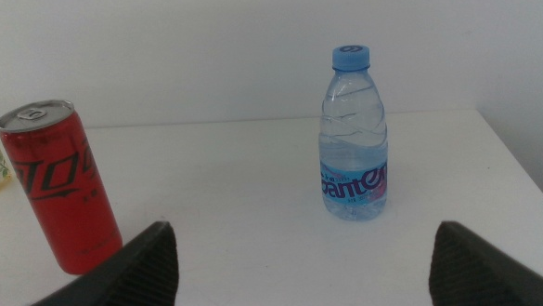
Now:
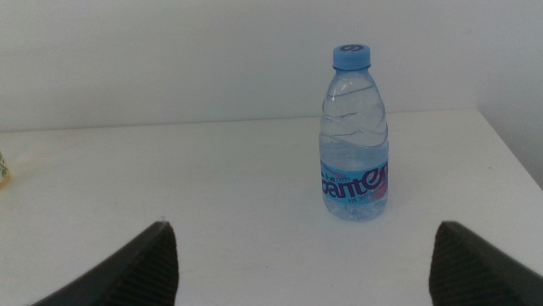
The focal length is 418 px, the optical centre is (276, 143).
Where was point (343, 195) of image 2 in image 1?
[343, 195]
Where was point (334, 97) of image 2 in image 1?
[334, 97]
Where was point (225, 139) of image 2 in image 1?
[225, 140]
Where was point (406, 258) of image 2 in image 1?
[405, 257]
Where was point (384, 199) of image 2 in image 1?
[383, 199]
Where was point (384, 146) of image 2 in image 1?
[383, 146]
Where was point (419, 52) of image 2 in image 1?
[418, 53]
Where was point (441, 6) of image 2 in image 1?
[440, 7]
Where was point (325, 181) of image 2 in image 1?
[324, 181]
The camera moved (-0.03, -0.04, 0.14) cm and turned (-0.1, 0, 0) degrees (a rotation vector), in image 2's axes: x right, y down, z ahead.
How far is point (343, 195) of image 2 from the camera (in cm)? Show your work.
In image 1: (343, 195)
Lens distortion: small
Corrected for the turn = (343, 195) rotated by (0.1, 0, 0) degrees = (343, 194)
Parallax in y = 194 - 195 = -1 px, too small to triangulate
Estimated depth: about 38.1 cm
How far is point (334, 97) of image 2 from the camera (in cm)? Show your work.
In image 1: (334, 97)
Lens distortion: small
Corrected for the turn = (334, 97) rotated by (0.1, 0, 0) degrees = (334, 96)
Parallax in y = 96 - 97 = -1 px, too small to triangulate
Estimated depth: about 35.9 cm
